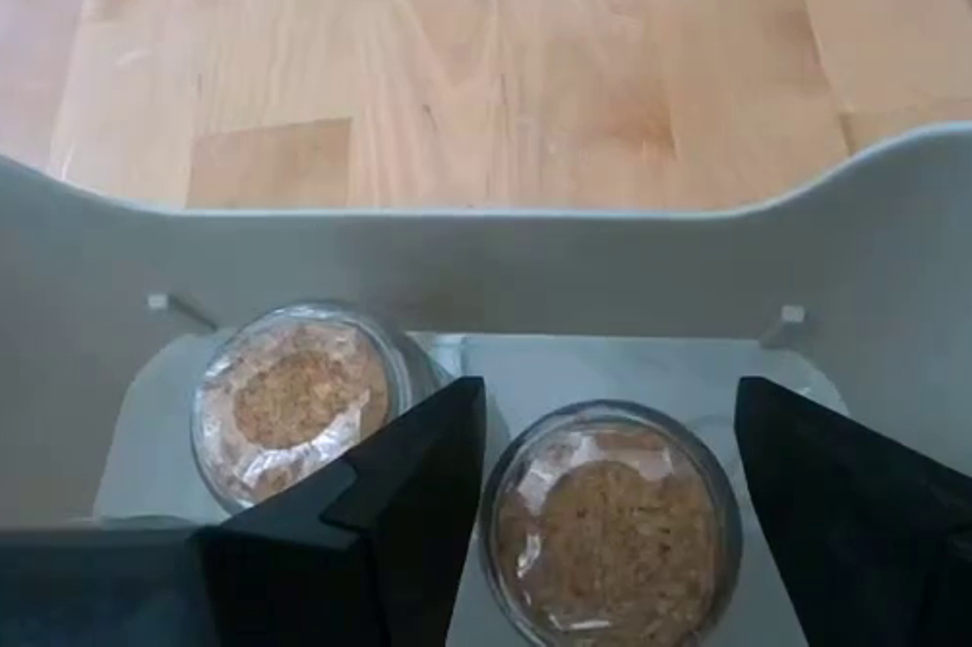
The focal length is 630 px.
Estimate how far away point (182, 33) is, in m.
0.203
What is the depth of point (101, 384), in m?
0.140
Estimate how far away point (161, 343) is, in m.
0.149
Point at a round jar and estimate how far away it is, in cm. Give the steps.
Location: (608, 529)
Edge pixels: (481, 521), (738, 525)
Apparent size = √((738 − 481)² + (525 − 521)²) = 257 px
Actual size ≈ 3.6 cm
Distance = focal length × actual size ÷ apparent size = 630 × 3.6 ÷ 257 = 8.8 cm
